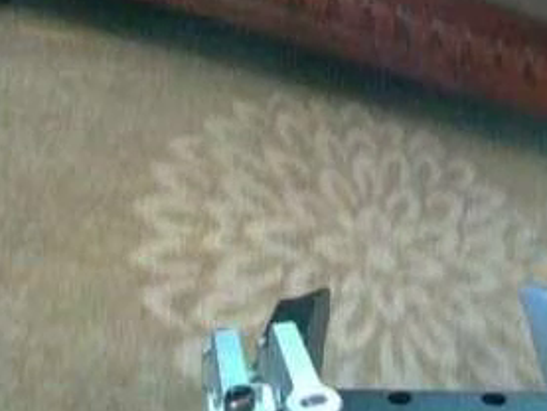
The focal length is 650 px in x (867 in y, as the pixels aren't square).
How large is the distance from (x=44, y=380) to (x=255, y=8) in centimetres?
33.1

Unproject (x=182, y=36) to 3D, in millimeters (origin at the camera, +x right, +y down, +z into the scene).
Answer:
(-102, -150, 777)

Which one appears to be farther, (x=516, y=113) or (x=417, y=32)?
(x=516, y=113)

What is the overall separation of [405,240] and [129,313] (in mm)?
270

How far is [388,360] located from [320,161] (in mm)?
210

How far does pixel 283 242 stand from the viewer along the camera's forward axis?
0.595m

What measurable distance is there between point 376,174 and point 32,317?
0.353m

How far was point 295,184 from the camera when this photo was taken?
653 millimetres

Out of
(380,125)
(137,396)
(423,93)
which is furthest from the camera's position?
(423,93)

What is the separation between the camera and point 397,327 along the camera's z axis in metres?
0.561

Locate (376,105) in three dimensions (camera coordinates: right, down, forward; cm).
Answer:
(13.0, -9.4, 79.4)

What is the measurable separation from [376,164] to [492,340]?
20.5cm

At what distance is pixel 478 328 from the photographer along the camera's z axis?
583 millimetres

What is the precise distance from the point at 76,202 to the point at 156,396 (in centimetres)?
16.4

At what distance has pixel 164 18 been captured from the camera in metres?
0.793

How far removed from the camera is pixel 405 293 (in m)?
0.591

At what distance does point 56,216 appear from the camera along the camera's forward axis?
55.7 cm

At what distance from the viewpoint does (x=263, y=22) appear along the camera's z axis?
0.667m

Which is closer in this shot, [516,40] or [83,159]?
[83,159]

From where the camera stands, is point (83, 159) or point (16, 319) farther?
point (83, 159)

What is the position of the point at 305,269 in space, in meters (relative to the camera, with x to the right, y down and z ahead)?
(0.031, 0.041, 0.578)

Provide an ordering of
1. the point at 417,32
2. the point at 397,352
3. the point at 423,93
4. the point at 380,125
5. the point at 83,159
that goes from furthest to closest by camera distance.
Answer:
the point at 423,93 > the point at 380,125 > the point at 417,32 > the point at 83,159 > the point at 397,352

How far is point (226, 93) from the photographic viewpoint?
0.727 metres
